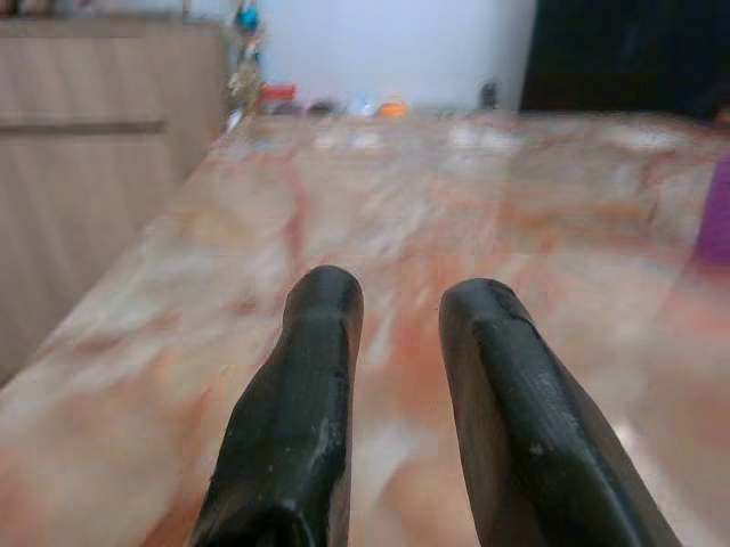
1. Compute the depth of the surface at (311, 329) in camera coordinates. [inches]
~2.9 inches
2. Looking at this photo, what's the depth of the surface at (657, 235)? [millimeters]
~443 millimeters
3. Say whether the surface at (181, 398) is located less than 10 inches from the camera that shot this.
yes
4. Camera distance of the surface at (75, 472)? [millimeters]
~183 millimeters
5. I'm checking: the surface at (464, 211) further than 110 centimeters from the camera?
no
